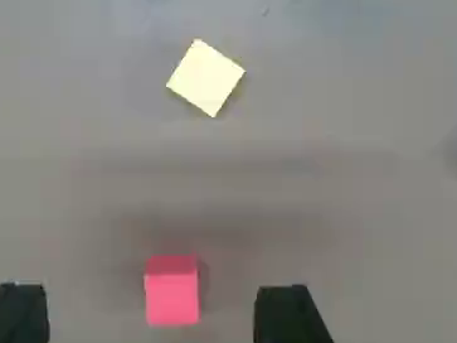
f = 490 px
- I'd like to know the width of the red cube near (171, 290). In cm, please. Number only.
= 6.3
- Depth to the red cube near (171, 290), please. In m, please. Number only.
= 0.554
